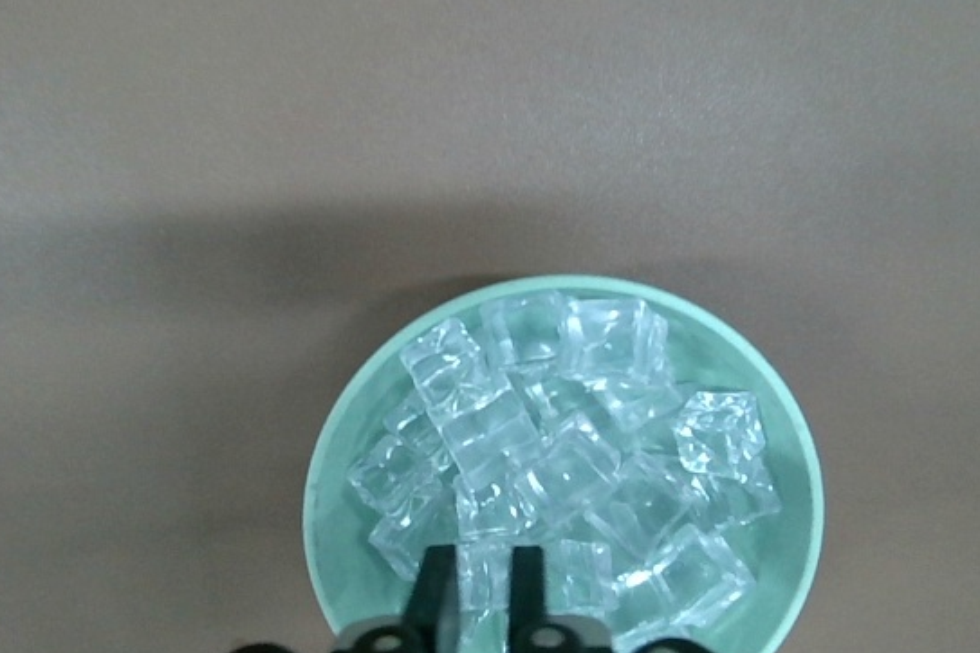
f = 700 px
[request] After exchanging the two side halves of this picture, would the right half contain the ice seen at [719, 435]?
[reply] no
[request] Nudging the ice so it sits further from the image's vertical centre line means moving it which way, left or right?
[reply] right
